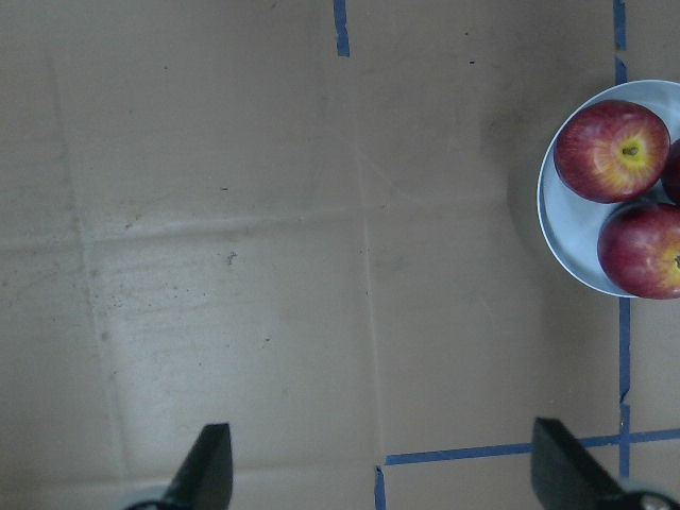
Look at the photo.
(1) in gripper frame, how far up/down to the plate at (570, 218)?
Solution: 65 mm up.
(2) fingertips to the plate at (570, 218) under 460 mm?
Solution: Yes.
